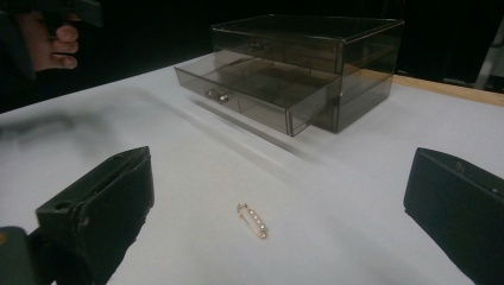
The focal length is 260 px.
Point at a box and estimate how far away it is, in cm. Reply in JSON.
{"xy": [296, 70], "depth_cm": 30.7}
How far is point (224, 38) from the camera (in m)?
0.383
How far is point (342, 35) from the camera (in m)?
0.365
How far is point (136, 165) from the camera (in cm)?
7.7
